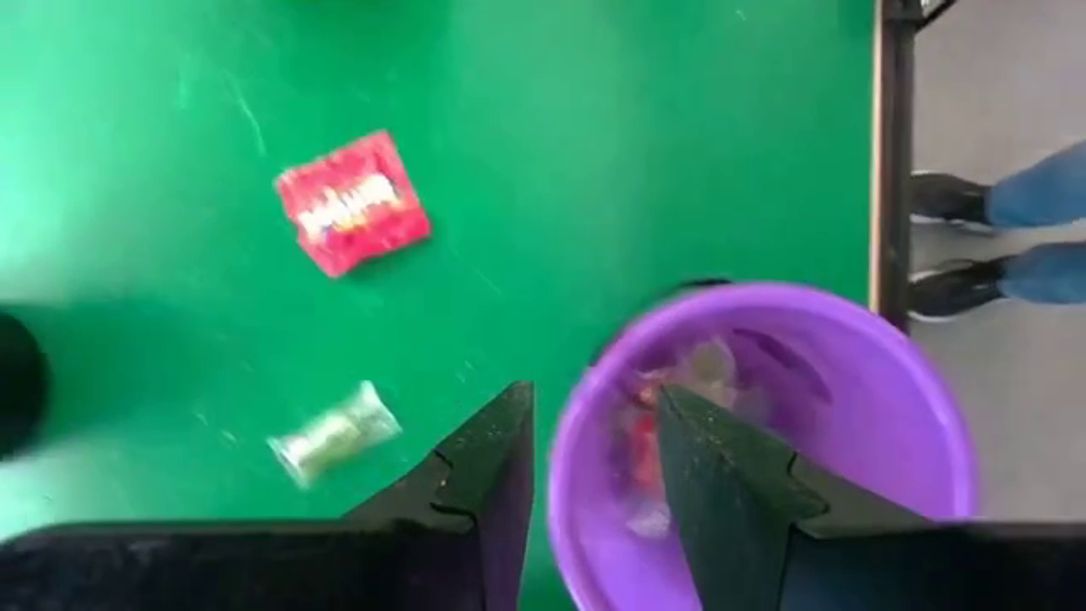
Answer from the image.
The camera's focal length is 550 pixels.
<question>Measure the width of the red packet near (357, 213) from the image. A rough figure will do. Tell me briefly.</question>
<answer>Maybe 3 inches.</answer>
